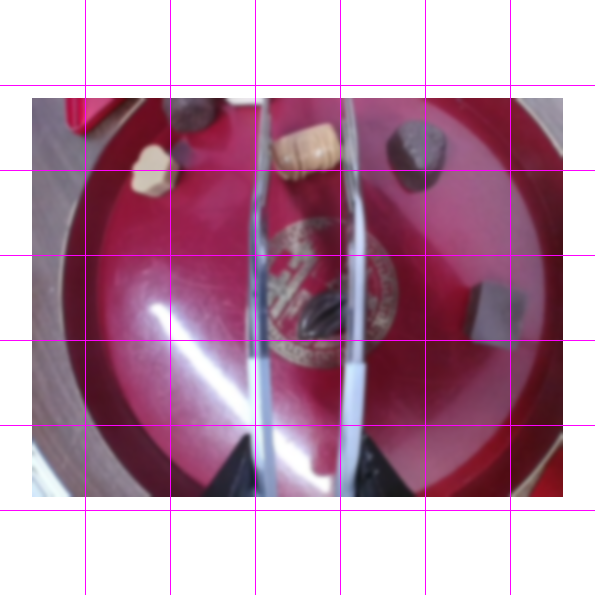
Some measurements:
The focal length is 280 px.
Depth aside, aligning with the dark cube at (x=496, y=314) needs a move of 0.083 m to the right and 0.038 m up.
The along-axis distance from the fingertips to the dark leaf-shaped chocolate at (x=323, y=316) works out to 0.042 m.
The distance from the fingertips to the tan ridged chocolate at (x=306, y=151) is 0.120 m.
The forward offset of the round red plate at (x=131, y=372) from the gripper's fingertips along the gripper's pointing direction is 0.049 m.
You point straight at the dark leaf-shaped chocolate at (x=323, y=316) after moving 0.007 m to the right and 0.032 m up.
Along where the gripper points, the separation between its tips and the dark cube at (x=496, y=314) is 0.028 m.
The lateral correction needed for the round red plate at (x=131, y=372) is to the left.
